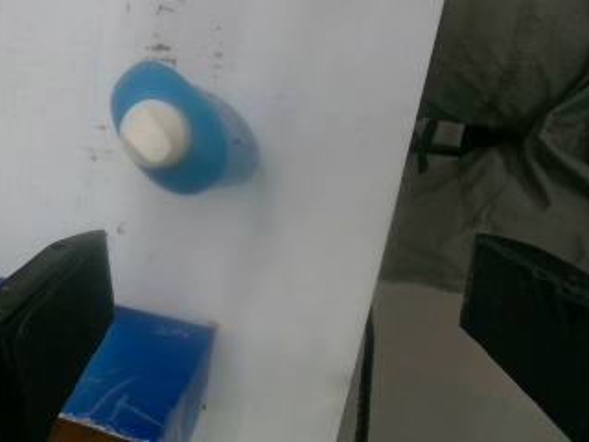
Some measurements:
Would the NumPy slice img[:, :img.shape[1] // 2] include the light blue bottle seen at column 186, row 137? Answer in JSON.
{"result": "yes"}

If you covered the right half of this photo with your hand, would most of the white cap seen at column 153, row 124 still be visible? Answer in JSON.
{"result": "yes"}

